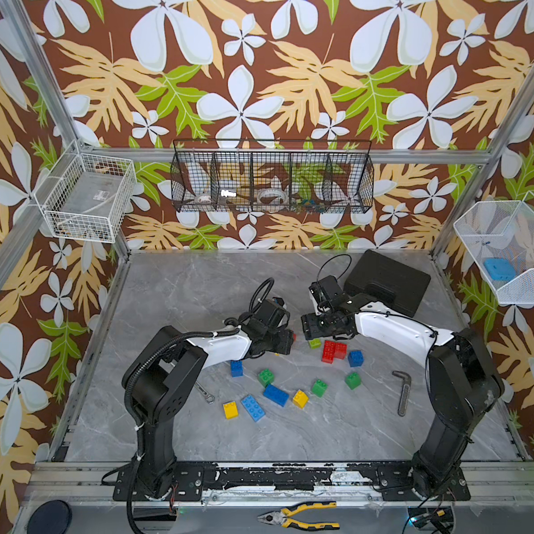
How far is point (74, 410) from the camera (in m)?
0.891
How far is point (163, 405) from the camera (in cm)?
48.9
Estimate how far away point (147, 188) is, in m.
1.054
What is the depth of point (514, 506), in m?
0.733
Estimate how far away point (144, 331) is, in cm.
101.8
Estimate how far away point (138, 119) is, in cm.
88.4
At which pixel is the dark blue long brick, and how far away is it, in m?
(281, 397), 0.876 m
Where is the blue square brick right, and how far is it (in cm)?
(356, 358), 92.9 cm
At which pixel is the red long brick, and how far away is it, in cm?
(332, 351), 94.9 cm
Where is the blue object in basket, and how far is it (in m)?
(499, 269), 0.823 m
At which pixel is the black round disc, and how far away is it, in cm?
(52, 517), 69.5 cm
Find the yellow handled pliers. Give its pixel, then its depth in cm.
(283, 515), 70.6 cm
